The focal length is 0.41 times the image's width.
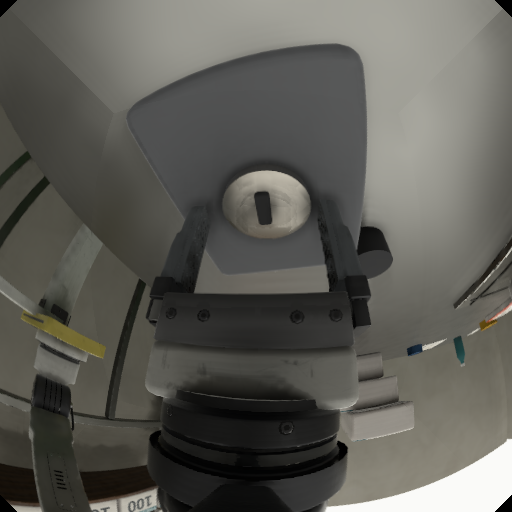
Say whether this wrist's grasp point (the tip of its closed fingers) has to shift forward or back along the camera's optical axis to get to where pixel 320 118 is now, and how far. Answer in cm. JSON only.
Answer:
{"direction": "back", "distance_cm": 3.9}

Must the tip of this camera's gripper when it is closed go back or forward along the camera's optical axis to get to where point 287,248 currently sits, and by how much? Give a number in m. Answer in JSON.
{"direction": "forward", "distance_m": 0.045}

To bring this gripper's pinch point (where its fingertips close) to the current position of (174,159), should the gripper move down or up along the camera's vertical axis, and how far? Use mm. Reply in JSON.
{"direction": "up", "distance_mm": 31}

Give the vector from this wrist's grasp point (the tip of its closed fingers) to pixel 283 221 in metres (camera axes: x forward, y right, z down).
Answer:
(-0.001, 0.013, 0.006)

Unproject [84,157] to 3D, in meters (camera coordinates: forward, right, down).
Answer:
(0.164, -0.194, -0.112)

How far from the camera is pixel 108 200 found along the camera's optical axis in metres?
0.22

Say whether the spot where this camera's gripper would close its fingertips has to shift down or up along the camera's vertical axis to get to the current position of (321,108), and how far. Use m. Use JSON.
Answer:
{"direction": "up", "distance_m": 0.046}

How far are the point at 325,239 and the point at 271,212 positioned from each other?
0.03m

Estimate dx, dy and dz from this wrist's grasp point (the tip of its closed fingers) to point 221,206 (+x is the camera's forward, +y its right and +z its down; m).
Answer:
(0.013, -0.027, -0.006)

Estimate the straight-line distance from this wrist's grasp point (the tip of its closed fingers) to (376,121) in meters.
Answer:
0.13

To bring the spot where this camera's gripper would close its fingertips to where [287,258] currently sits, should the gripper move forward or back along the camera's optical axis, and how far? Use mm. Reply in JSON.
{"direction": "forward", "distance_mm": 56}

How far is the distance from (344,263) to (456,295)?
23.97 inches

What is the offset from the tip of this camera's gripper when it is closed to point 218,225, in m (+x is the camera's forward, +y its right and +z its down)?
(0.028, -0.032, 0.005)

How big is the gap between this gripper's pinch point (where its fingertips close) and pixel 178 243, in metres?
0.05

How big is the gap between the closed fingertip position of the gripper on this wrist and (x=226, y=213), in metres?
0.02

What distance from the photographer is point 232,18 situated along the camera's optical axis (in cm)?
7.8

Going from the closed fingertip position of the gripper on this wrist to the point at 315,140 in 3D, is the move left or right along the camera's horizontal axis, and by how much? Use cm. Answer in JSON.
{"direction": "right", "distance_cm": 2.8}

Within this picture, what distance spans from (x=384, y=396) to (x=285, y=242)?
1.01m

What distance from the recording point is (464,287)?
1.165 feet

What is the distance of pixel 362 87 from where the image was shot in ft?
0.24
